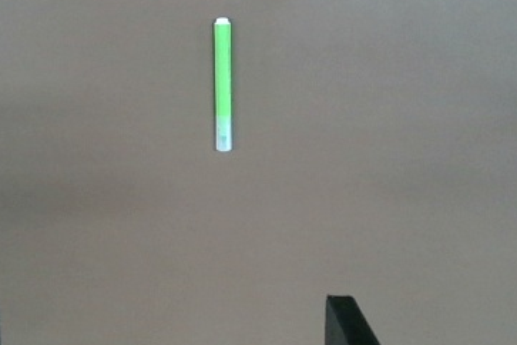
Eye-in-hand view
Input: Hand frame: the green pen at (221, 24)'s up/down offset from the tool axis?
Options: down by 0.10 meters | up by 0.10 meters
Output: up by 0.10 meters
Input: For alignment with the green pen at (221, 24), would you move the gripper left or right?
Options: left | right
Output: right
Input: Question for the scene: gripper goes 0.2 meters ahead in its facing direction — is the green pen at (221, 24) still beyond it?
Options: Yes | No
Output: Yes
